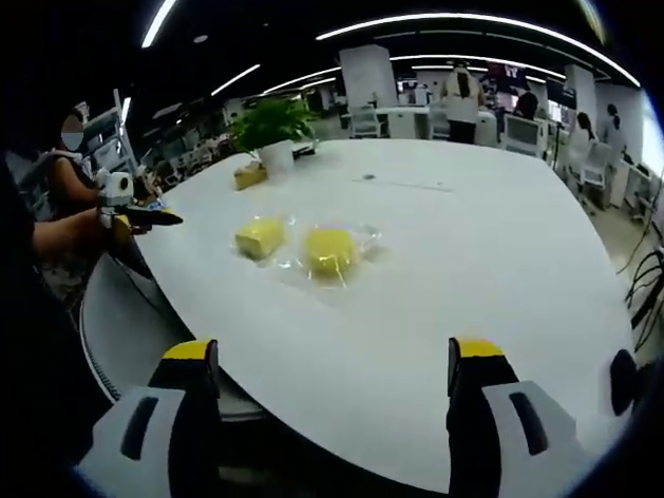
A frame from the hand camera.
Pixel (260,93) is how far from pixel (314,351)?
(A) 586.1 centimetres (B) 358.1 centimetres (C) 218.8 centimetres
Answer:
A
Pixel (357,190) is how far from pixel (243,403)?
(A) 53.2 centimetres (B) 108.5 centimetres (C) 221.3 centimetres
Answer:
A
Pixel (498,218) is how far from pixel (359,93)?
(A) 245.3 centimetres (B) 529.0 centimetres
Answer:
B
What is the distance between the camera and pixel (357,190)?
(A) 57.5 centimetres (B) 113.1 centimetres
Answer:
A
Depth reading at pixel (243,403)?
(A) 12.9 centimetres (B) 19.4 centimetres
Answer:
B
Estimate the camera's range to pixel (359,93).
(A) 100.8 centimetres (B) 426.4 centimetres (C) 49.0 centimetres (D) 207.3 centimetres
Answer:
B
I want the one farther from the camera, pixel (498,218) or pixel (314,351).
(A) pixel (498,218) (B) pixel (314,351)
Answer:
A
